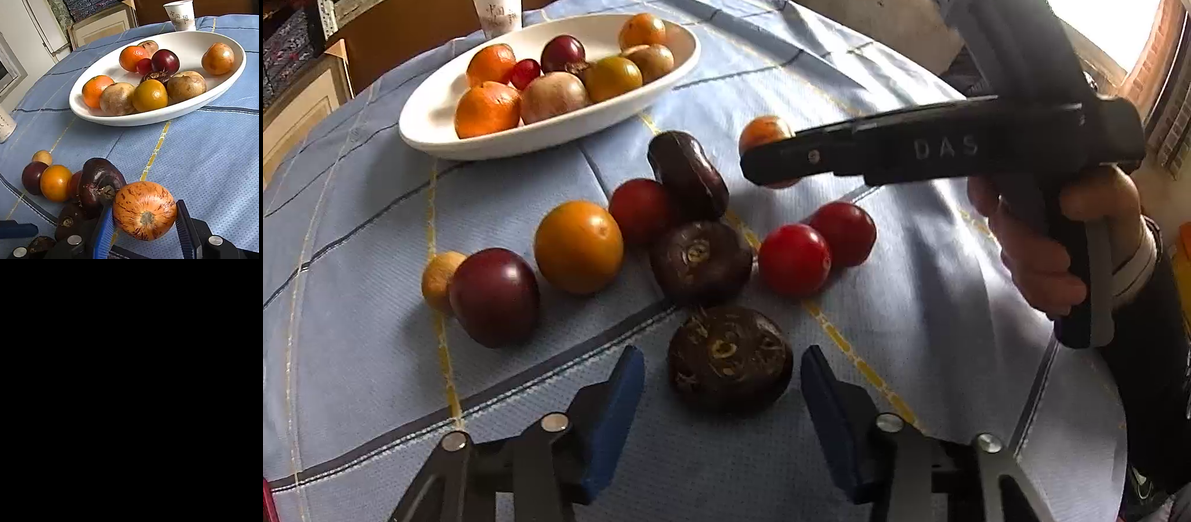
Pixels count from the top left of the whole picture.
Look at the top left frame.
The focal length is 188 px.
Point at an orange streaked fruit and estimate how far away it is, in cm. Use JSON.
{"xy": [144, 210], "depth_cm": 10.5}
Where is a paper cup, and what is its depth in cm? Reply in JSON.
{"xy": [179, 15], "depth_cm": 34.4}
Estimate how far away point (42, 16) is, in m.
1.051
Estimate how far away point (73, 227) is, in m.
0.137
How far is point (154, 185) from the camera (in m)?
0.115
